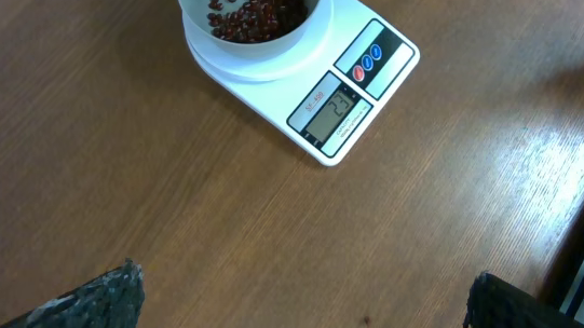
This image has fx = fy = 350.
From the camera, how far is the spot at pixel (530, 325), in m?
0.070m
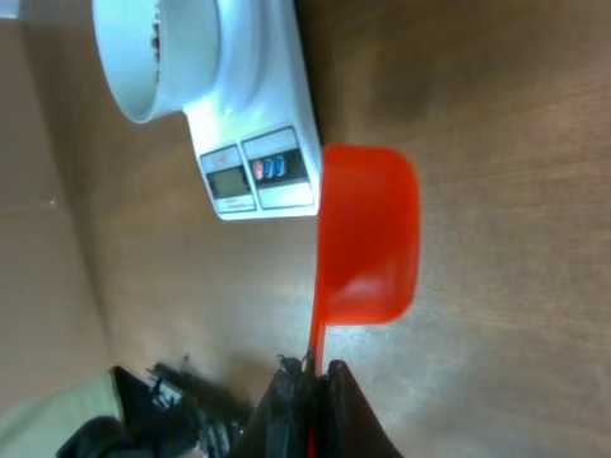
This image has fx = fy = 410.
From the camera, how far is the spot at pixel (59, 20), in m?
0.703m
